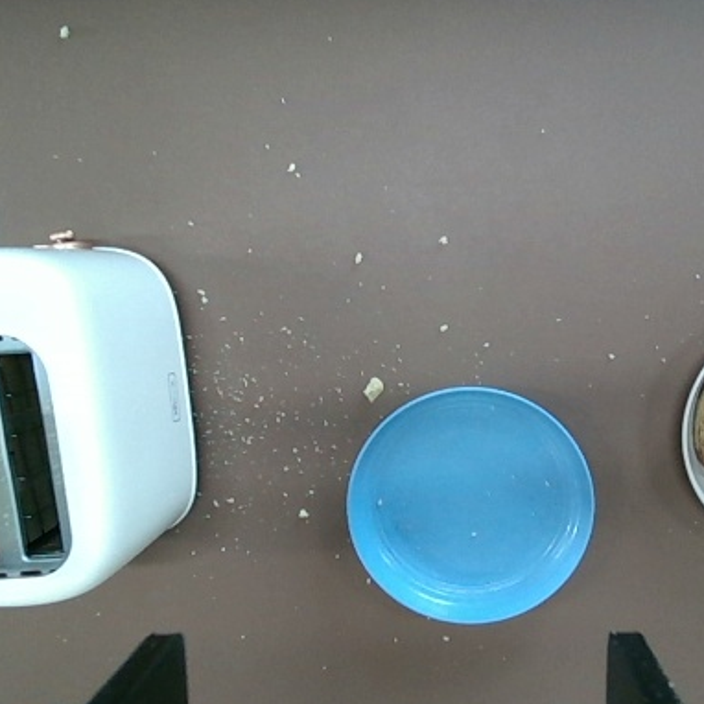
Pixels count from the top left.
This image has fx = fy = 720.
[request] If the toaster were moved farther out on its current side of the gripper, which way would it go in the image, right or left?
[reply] Left.
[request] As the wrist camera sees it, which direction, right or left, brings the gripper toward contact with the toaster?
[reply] Left.
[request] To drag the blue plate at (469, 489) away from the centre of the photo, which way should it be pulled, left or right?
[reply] Right.
